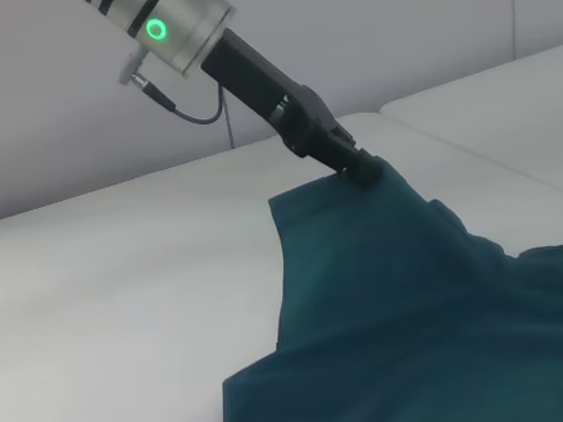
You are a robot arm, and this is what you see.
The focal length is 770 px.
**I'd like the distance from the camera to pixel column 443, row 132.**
82.1 cm

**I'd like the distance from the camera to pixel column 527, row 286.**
51.9 cm

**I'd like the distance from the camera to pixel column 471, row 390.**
44.0 cm

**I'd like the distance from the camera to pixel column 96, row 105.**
83.2 cm

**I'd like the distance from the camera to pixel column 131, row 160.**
87.1 cm

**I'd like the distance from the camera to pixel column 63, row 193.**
84.9 cm

